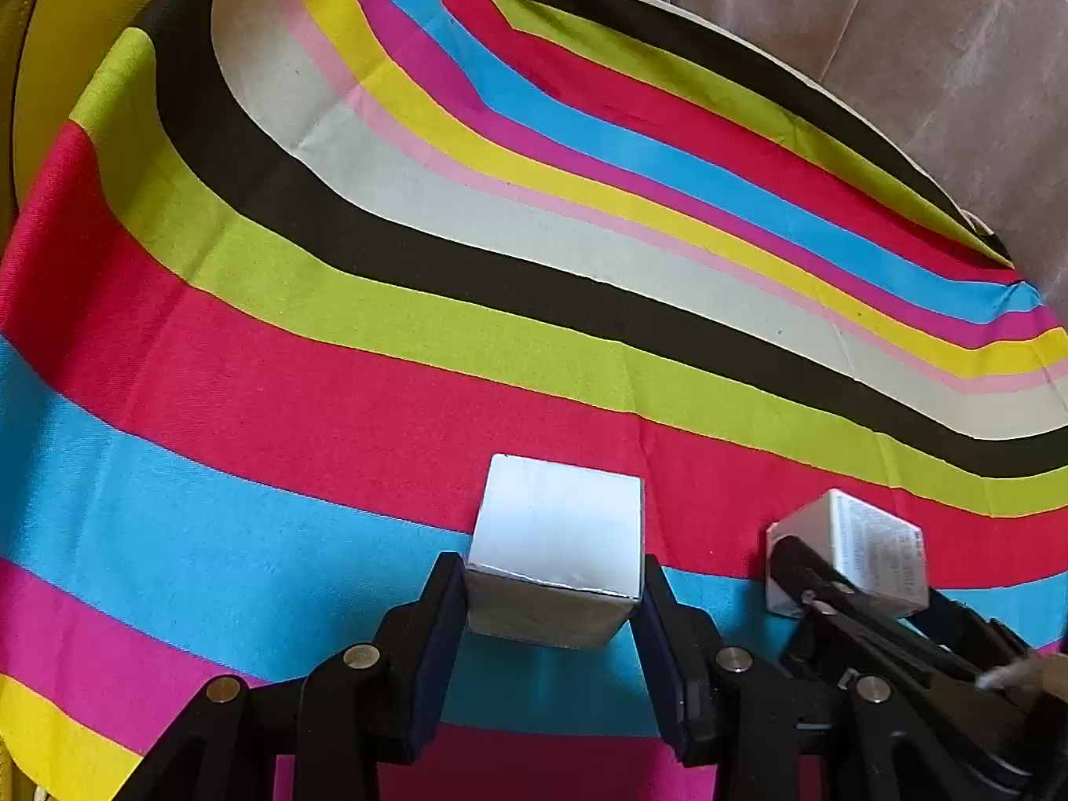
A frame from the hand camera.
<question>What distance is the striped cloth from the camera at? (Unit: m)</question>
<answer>0.222</answer>
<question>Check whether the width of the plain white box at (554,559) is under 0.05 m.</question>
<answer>Yes.</answer>
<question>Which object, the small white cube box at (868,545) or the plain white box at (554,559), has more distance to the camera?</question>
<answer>small white cube box</answer>
